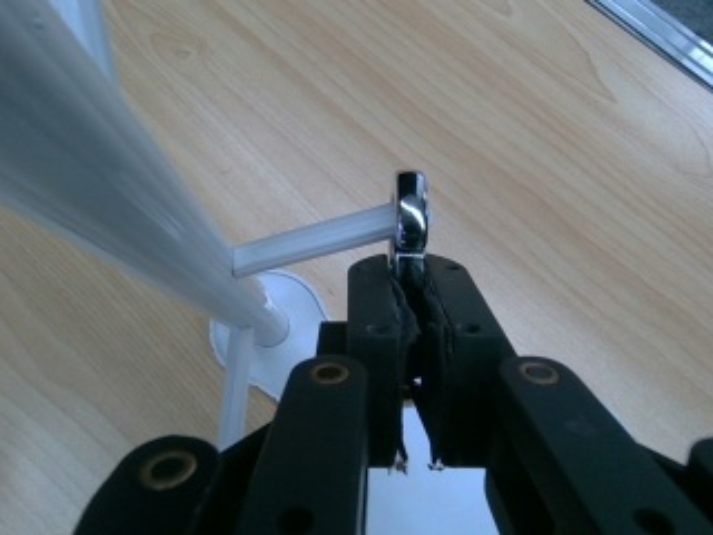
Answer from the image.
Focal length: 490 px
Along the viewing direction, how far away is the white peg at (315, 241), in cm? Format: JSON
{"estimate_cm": 9.4}
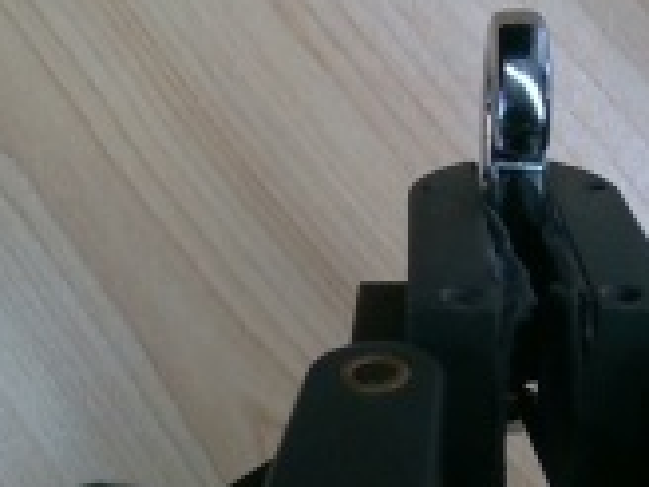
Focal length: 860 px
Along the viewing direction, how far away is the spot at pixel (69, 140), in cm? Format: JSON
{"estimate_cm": 19.6}
